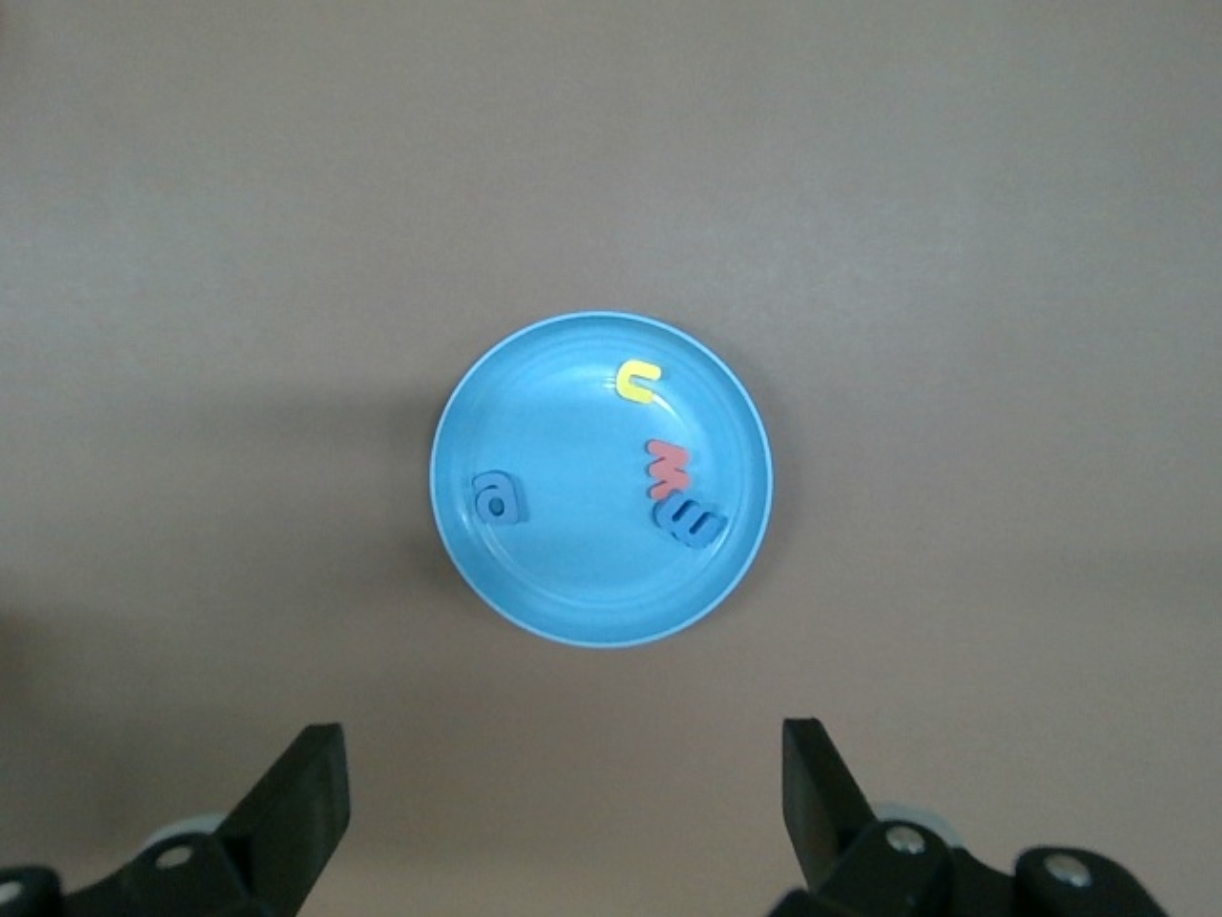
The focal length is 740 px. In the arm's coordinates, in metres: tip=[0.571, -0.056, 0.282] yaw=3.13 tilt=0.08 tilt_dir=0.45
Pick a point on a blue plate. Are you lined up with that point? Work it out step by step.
Blue plate: at (600, 472)
Spot straight below the gripper: (626, 489)
Offset right in the image: about -0.016 m
Offset up in the image: about 0.011 m
Image right, in the arm's axes = (cos(yaw), sin(yaw)) = (cos(3.13), sin(3.13)) = (-1.000, 0.012)
Image up, in the arm's axes = (-sin(yaw), cos(yaw)) = (-0.012, -1.000)
Move = offset right * image right + offset up * image up = -0.016 * (-1.000, 0.012) + 0.011 * (-0.012, -1.000) = (0.016, -0.011) m
New position = tip + move = (0.571, -0.056) + (0.016, -0.011) = (0.587, -0.067) m
Distance to move = sqrt(0.016^2 + (-0.011)^2) = 0.019 m
Lined up (within 0.02 m)? 0.019 < 0.02, so yes
